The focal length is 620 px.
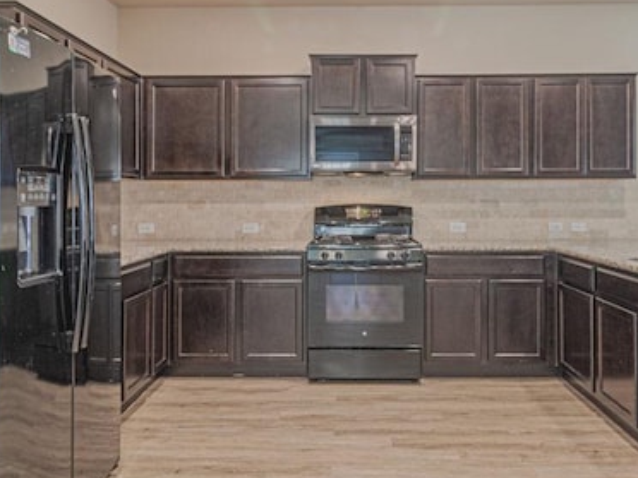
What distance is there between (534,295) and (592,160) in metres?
1.15

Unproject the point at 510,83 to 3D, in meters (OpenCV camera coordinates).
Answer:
(1.47, -1.20, 4.64)

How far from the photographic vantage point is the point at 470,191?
16.7 ft

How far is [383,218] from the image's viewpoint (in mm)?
5089

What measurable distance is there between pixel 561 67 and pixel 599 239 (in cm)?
145

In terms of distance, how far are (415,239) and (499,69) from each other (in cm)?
157

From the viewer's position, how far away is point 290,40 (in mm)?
5205

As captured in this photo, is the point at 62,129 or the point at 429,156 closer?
the point at 62,129

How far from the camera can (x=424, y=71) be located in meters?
5.05

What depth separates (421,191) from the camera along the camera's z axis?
5.12 m

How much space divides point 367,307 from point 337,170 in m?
1.09

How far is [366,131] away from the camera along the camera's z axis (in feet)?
15.6

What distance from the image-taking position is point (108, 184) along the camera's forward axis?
2867mm

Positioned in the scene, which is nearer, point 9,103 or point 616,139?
point 9,103

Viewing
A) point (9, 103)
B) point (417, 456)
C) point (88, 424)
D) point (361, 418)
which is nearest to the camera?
point (9, 103)

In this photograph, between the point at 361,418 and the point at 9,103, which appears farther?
the point at 361,418

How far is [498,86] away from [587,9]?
111 cm

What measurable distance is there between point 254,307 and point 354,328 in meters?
0.74

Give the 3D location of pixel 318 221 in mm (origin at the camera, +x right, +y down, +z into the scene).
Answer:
(4, -142, 5153)

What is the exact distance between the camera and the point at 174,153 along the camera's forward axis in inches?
198

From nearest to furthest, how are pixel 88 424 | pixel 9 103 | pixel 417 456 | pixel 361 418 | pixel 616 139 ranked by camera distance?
1. pixel 9 103
2. pixel 88 424
3. pixel 417 456
4. pixel 361 418
5. pixel 616 139

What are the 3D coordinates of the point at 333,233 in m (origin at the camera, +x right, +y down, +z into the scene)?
(0.13, -0.04, 5.10)

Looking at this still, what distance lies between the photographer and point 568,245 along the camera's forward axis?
4603 millimetres
